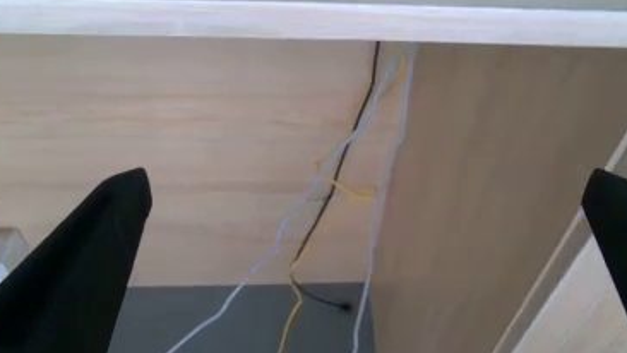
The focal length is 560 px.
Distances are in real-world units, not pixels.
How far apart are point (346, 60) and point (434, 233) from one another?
28.9 centimetres

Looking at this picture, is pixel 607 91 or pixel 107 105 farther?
pixel 107 105

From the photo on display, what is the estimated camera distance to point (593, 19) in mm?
272

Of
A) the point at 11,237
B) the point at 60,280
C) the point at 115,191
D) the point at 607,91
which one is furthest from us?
the point at 11,237

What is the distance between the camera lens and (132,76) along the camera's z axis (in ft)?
2.83

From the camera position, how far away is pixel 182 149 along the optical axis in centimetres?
96.4

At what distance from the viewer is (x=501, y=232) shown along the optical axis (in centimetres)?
52.9

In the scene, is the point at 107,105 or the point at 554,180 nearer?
the point at 554,180

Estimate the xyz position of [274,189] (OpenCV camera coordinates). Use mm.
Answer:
(-71, 26, 1030)

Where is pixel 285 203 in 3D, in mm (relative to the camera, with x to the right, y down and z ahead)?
(-54, 52, 1051)

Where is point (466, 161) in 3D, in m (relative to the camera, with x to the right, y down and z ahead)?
(0.169, -0.015, 0.623)

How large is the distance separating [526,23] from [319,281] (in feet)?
3.32

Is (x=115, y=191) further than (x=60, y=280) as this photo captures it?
Yes

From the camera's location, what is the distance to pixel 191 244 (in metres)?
1.13

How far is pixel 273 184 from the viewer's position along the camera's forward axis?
1019 mm

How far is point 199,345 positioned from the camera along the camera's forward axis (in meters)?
1.13

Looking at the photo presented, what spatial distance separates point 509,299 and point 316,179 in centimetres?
54.7

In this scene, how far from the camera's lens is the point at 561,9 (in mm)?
270

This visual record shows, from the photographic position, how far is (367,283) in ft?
3.97

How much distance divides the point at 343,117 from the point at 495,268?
438mm

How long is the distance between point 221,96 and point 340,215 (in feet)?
1.09

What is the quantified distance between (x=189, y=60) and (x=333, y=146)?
0.889 feet

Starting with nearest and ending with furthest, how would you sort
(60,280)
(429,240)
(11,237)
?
(60,280) < (429,240) < (11,237)
